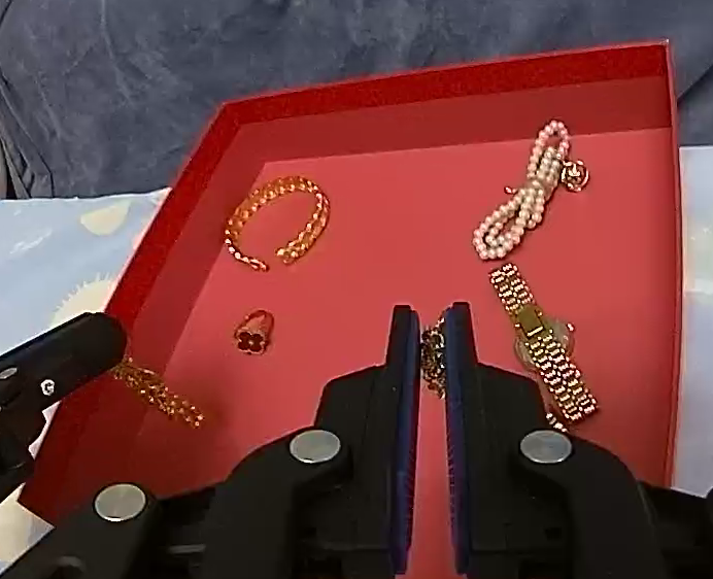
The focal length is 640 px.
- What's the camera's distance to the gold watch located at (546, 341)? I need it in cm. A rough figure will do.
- 23 cm
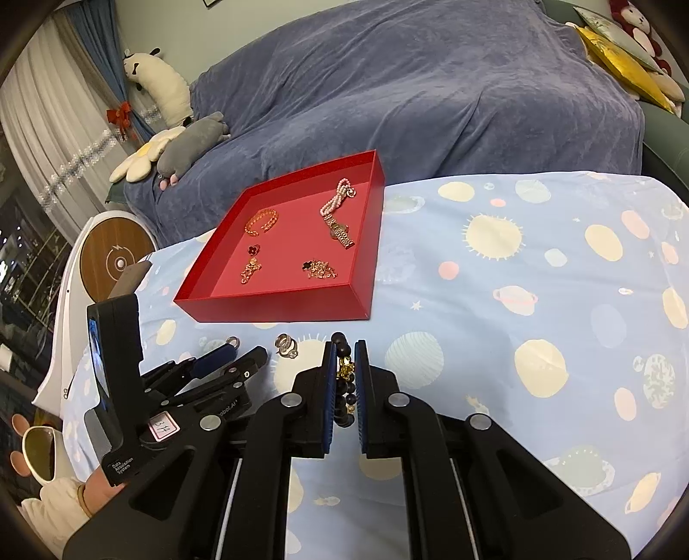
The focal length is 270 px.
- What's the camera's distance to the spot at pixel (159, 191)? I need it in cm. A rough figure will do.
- 102 cm
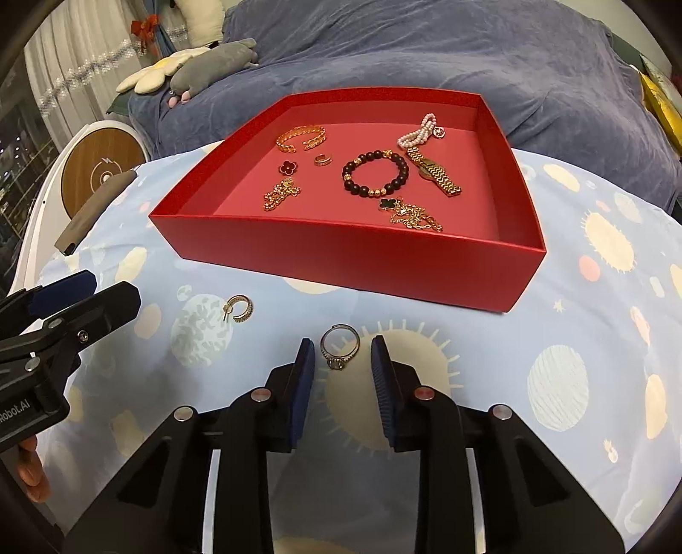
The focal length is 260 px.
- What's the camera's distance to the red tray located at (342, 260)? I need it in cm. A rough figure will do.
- 13 cm
